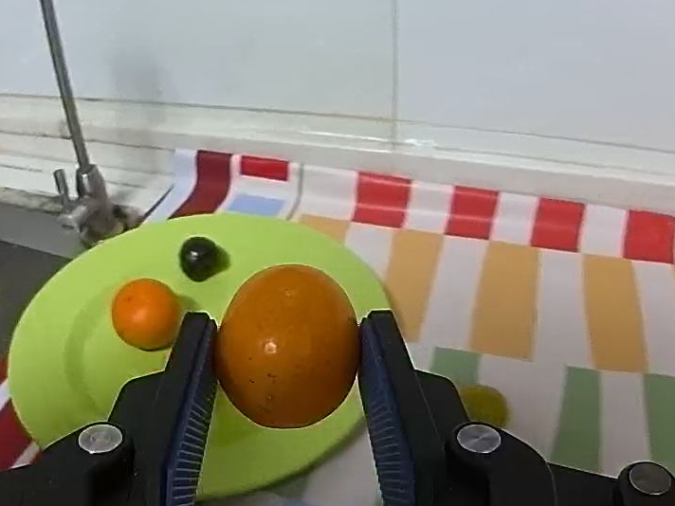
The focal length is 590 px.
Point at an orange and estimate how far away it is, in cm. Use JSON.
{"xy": [286, 345], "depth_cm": 10.7}
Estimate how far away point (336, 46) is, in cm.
41.7
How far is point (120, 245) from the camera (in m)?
0.39
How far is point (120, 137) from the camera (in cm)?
50.8
